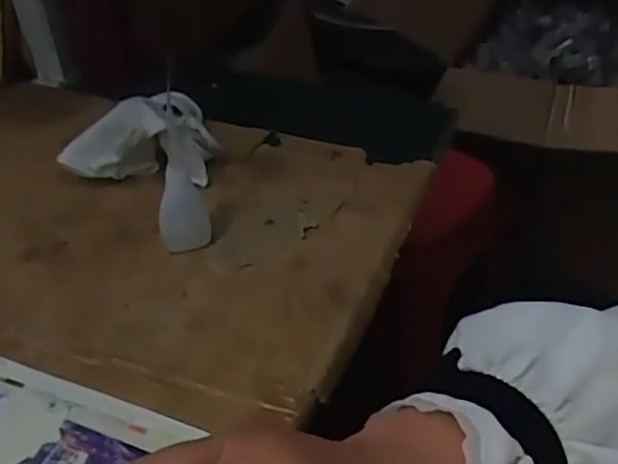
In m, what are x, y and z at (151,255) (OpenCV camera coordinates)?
(-0.111, 0.017, 0.454)

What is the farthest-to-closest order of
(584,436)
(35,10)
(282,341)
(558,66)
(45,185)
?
1. (558,66)
2. (35,10)
3. (45,185)
4. (282,341)
5. (584,436)

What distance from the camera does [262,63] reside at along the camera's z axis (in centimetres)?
117.1

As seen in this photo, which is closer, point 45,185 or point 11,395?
point 11,395

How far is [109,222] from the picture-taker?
478 millimetres

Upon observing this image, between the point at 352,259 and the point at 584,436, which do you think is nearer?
the point at 584,436

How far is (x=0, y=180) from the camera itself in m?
0.53

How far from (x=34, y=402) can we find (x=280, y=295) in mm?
157

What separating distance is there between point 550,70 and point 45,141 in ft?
3.72

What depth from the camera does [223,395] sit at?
0.36 metres

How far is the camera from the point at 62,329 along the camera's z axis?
40.5cm

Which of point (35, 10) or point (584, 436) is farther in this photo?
point (35, 10)

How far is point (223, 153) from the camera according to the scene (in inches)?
21.78

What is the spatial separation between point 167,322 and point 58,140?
0.888 feet

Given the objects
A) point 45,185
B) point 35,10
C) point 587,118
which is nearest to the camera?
point 45,185

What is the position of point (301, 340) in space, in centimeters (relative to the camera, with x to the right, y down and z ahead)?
(-0.5, 6.6, 39.0)

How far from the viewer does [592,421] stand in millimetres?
272

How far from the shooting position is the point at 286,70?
3.960ft

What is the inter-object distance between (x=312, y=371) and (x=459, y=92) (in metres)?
0.97

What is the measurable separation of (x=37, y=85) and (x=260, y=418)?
0.49 meters

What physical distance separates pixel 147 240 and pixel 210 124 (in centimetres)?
16.2

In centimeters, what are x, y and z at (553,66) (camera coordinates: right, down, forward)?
(53.0, -35.8, 139.5)

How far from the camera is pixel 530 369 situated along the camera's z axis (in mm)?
286
